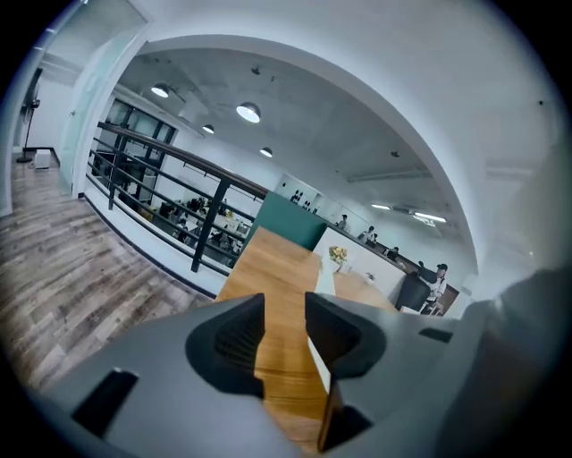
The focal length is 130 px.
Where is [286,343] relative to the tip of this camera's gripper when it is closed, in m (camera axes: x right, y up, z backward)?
(-0.005, -0.188, -0.122)

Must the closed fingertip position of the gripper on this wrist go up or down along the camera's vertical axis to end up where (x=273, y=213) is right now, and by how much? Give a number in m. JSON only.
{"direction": "up", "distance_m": 0.151}

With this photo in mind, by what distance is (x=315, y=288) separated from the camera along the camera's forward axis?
0.491 metres

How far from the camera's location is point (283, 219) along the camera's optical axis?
0.889m

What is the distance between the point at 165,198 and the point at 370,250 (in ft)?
5.605

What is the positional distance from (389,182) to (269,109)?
4.861 meters

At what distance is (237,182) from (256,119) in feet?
7.392

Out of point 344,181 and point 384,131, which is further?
point 344,181

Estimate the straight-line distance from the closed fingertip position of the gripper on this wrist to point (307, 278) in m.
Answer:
0.461

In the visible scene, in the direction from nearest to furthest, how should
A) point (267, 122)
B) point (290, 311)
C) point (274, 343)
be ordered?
point (274, 343) → point (290, 311) → point (267, 122)

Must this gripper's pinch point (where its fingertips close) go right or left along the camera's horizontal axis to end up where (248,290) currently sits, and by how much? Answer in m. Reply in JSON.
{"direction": "left", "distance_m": 0.104}

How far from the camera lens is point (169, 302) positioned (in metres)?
0.721

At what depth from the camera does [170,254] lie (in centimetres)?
100.7

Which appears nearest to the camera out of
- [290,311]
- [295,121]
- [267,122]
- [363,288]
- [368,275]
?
[290,311]

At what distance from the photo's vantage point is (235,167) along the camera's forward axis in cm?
548.1

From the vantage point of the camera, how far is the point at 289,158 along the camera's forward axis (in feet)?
17.868

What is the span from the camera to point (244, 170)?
18.123ft

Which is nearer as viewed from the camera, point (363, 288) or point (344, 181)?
point (363, 288)

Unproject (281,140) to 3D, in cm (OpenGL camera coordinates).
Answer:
(-16.3, 376.4, -521.3)

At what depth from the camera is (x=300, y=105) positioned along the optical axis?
2983 millimetres

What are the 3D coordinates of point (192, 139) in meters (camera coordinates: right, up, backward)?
(-4.382, 4.197, -4.984)

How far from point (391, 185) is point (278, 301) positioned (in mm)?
5627

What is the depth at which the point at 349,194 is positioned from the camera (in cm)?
581.1

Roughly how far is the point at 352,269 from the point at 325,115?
13.035 ft

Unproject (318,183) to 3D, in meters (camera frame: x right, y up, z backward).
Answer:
(1.502, 1.979, -5.746)

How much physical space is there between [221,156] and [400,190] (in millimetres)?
7377

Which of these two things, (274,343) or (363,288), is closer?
(274,343)
